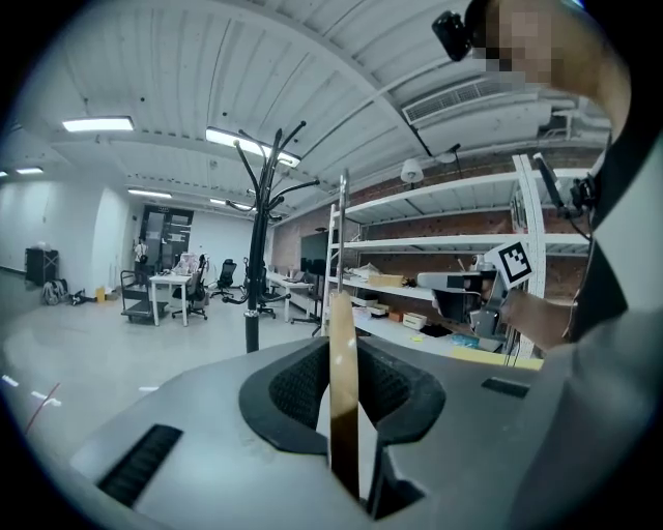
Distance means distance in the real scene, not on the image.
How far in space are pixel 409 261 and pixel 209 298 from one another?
4.834 metres

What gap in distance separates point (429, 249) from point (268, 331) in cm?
269.0

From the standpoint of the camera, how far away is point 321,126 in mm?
1615

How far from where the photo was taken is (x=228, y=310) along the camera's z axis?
10.113 feet

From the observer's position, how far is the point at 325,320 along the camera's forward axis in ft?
6.634

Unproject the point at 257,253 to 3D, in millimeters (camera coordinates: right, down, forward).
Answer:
(-270, -34, 517)

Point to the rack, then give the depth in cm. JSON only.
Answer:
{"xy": [252, 258], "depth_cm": 51.4}

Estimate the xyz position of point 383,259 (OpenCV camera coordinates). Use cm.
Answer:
(69.8, -4.8, 213.9)

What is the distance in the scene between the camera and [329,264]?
2.044m

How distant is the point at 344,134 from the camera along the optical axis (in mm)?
1730

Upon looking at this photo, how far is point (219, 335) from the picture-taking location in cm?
194.5

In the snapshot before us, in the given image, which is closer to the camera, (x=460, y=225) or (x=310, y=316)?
(x=460, y=225)

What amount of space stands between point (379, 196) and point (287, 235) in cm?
336.9

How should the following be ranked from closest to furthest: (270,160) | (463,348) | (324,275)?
(270,160) < (463,348) < (324,275)

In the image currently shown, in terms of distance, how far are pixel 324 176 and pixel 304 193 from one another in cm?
99.0

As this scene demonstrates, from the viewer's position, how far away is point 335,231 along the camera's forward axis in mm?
2166

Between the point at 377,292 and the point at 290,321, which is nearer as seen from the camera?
the point at 377,292

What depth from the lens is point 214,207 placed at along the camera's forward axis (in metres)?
4.324
